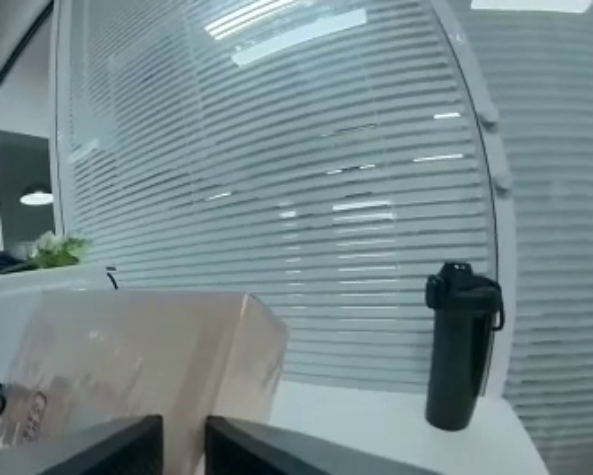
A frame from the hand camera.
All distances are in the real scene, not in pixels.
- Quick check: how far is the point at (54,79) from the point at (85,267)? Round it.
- 35 in
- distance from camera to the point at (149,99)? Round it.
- 24 in
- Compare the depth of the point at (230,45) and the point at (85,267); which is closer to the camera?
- the point at (85,267)
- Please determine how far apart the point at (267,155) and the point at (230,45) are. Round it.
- 11 in
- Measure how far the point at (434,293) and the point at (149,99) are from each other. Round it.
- 29 in
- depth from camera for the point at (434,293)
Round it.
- 14 in
